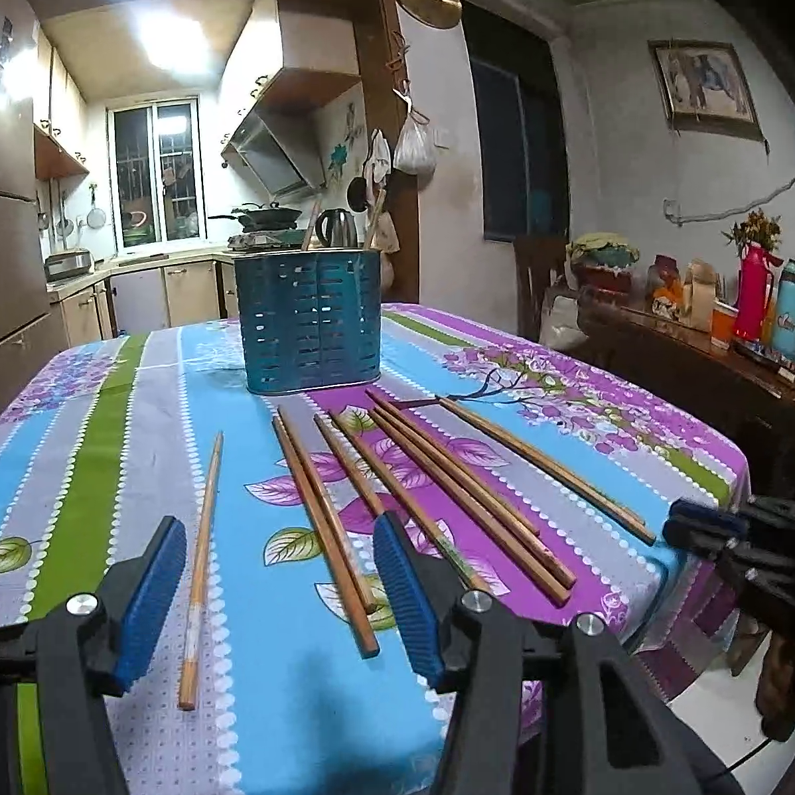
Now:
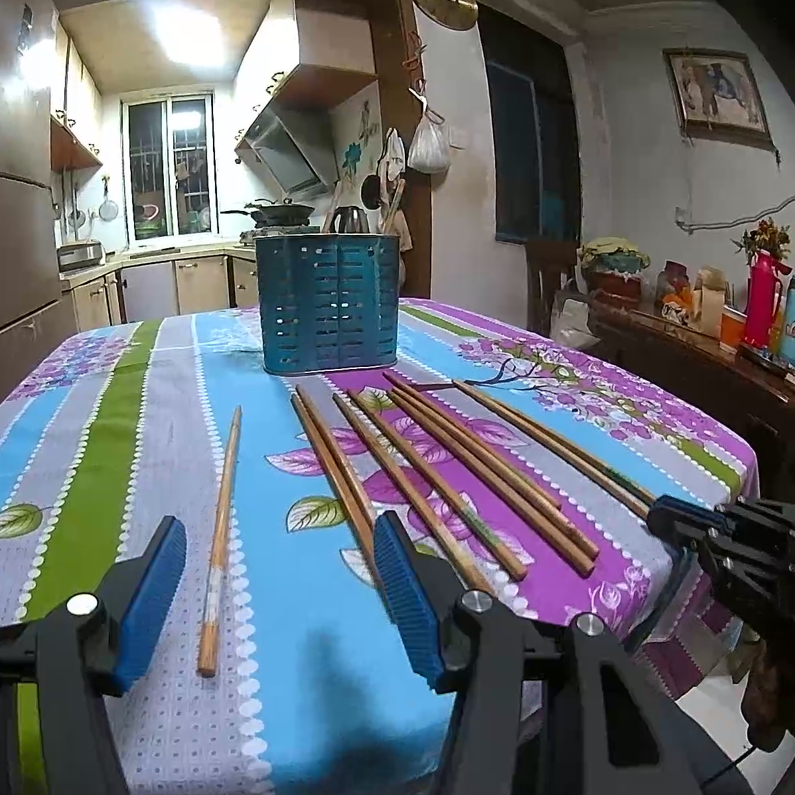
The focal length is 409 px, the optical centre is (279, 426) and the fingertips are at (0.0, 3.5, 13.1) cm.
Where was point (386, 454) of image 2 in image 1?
[364, 480]
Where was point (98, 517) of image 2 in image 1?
[84, 551]
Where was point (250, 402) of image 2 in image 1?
[232, 426]
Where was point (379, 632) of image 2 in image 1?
[355, 665]
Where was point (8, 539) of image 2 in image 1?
out of view
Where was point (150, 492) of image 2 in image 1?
[133, 524]
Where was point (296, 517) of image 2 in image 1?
[274, 550]
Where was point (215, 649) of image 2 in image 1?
[194, 684]
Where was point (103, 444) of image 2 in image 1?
[88, 474]
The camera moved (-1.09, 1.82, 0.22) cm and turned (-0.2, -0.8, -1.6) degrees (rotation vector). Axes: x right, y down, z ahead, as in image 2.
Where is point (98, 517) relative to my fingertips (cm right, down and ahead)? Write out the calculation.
In image 1: (84, 551)
Lens distortion: too large to triangulate
Depth: about 21.6 cm
Right of the camera: about -10.5 cm
Down from the camera: about 5.3 cm
From the fingertips = (right, down, depth) - fingertips = (-10.5, 5.3, 21.6) - (0.0, 3.5, 13.1) = (-10.5, 1.8, 8.5) cm
Would closing now pinch that exact spot? no
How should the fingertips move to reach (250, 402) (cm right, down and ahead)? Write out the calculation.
In image 1: (232, 426)
Lens distortion: small
With the camera's turn undone = (232, 426) rotated by (0.2, 0.8, 1.6) degrees = (238, 423)
Shift in y = 423 - 402 = 21 px
Pixels from centre = 423 - 426 = -3 px
Depth = (focal length * move down - pixels from centre * move ahead) / shift = (409 * 1.82 - (-3) * 0.22) / 21 = (744.38 - (-0.66)) / 21 = 745.04 / 21 = 35.5 cm
Right of the camera = (x - centre x) * depth / focal length = (250 - 279) * 35.5 / 409 = -2.5 cm
Down from the camera = (y - centre y) * depth / focal length = (402 - 426) * 35.5 / 409 = -2.1 cm
From the fingertips = (right, down, depth) - fingertips = (-2.5, -2.1, 35.5) - (0.0, 3.5, 13.1) = (-2.5, -5.6, 22.4) cm
Would closing now pinch that exact spot? no
